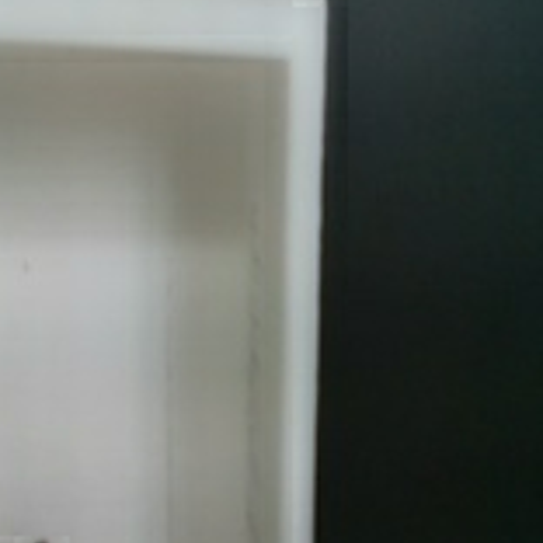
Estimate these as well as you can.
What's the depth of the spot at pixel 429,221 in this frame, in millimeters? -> 202 millimeters
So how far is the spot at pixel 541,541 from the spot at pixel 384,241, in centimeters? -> 9.9 centimeters
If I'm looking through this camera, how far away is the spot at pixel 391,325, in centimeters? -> 20.3 centimeters
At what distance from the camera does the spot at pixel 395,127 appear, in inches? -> 7.7 inches
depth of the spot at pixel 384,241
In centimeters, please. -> 19.9 centimeters
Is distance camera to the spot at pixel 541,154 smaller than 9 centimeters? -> No
